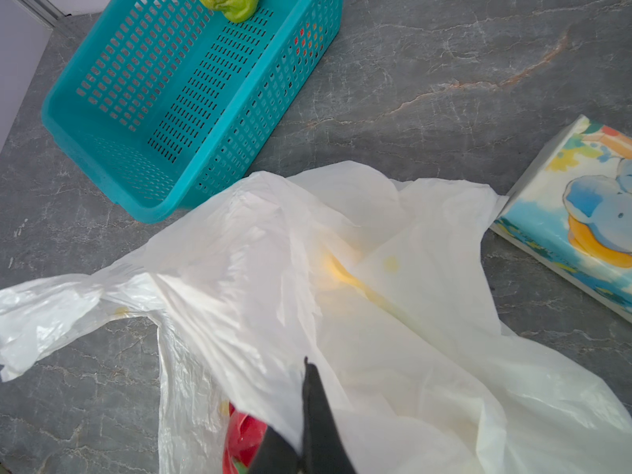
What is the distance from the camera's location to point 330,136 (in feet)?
1.036

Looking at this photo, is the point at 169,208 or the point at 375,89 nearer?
the point at 169,208

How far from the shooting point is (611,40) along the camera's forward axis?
266 millimetres

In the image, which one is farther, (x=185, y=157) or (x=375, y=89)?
(x=185, y=157)

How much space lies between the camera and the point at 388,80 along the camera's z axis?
312mm

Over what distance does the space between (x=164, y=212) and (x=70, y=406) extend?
12.37 inches

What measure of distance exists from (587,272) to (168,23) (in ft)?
1.711

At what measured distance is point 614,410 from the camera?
0.570 feet

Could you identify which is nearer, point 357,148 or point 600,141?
point 600,141

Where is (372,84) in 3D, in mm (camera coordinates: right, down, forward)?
(66, -171, 316)

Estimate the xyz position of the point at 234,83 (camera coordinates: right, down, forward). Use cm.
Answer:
(-11.7, -20.4, 36.4)

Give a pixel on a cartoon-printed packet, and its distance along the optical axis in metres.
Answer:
[606, 221], 0.188 metres

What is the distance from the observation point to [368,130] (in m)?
0.306

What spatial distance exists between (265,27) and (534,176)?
373 millimetres

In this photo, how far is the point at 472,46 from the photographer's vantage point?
0.297m

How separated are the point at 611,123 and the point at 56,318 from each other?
0.434m

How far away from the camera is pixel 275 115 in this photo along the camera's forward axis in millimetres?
311

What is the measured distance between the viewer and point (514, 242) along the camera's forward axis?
0.243m
